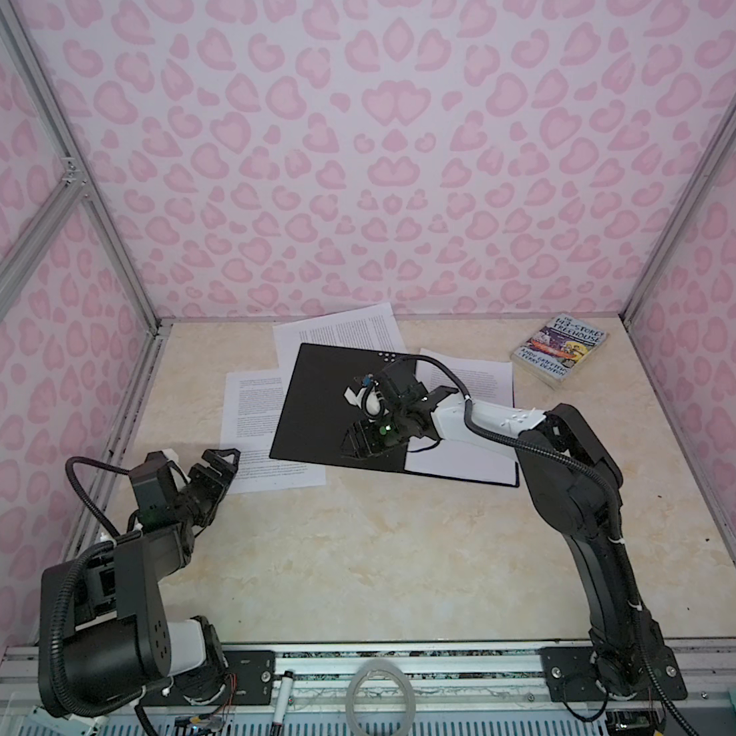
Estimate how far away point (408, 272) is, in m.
1.172
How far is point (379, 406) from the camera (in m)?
0.911
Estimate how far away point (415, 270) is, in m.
1.169
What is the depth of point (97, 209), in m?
1.001
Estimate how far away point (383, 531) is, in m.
0.897
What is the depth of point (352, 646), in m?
0.777
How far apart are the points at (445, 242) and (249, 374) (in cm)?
52.9
